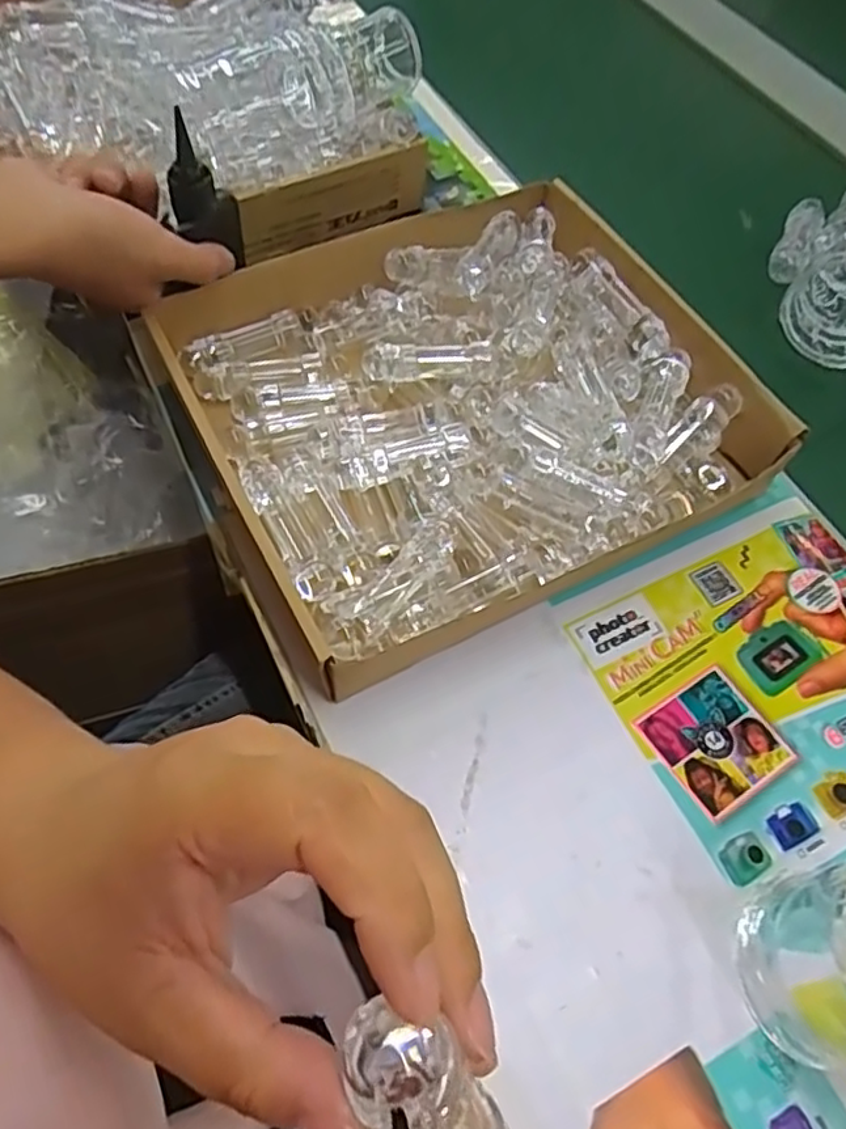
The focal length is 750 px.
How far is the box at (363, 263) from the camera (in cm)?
46.2
